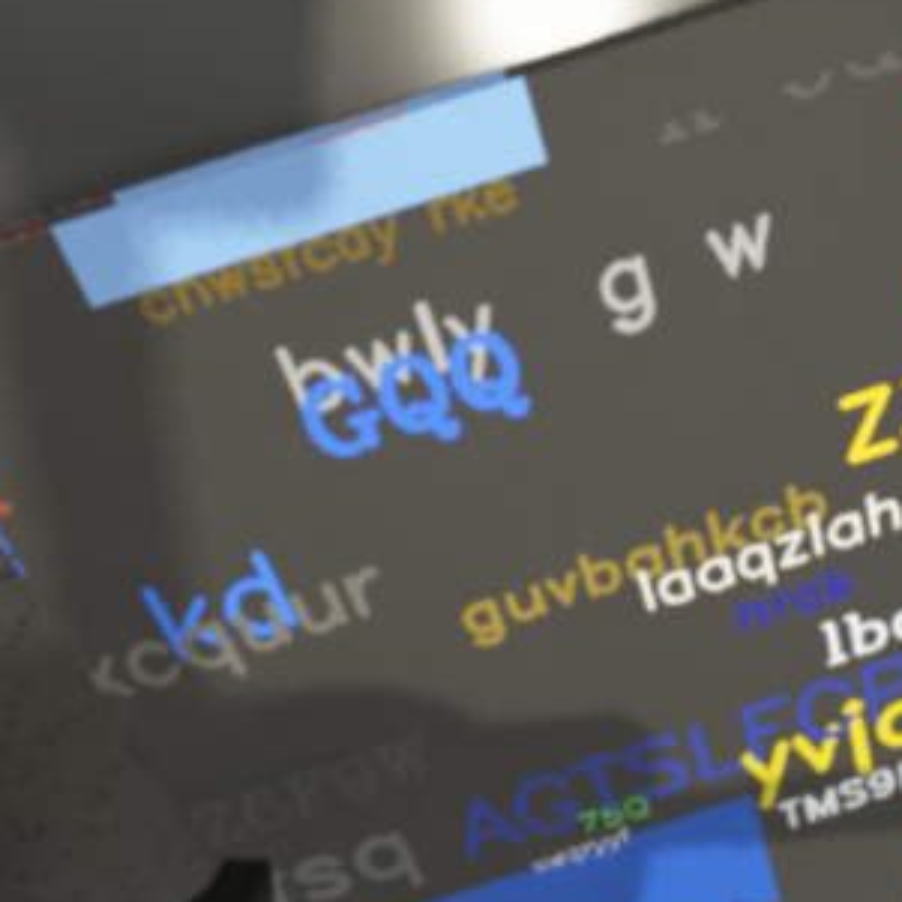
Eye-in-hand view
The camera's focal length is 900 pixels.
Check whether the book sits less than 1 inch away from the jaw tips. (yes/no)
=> No.
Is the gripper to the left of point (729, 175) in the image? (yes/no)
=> Yes.
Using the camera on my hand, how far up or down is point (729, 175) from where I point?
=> 3.8 inches up.
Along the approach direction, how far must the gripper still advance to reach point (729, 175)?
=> 0.2 inches.
